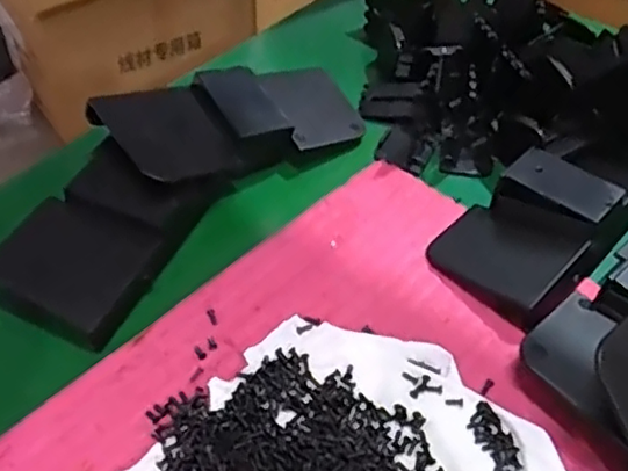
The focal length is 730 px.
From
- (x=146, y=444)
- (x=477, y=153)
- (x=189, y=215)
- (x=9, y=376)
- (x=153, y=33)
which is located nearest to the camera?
(x=146, y=444)

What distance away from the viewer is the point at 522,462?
0.31 meters

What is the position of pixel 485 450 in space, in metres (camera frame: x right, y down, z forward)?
(0.074, 0.093, 0.313)

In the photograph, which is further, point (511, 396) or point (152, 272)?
point (152, 272)

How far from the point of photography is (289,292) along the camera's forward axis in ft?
1.23

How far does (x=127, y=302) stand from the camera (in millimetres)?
375

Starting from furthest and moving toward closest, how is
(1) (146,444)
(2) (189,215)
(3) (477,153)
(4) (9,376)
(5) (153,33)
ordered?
(5) (153,33)
(3) (477,153)
(2) (189,215)
(4) (9,376)
(1) (146,444)

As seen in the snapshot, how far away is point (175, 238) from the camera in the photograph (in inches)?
15.93

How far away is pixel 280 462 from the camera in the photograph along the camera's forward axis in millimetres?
303

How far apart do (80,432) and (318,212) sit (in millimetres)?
177

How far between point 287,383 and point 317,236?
101mm

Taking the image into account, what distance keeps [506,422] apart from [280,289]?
130 mm

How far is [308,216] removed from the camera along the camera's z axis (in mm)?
418

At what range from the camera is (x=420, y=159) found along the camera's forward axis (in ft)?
1.50

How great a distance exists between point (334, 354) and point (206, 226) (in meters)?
0.12

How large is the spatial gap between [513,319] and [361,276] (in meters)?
0.08

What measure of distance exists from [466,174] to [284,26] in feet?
0.67

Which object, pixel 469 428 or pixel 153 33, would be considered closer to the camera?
pixel 469 428

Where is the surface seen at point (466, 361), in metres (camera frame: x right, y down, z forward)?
(0.073, 0.060, 0.347)

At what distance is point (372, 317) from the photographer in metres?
0.36

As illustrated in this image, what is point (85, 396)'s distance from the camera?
33.1cm

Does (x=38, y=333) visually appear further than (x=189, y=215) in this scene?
No

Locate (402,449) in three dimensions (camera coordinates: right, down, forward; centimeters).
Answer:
(3.8, 9.3, 31.4)
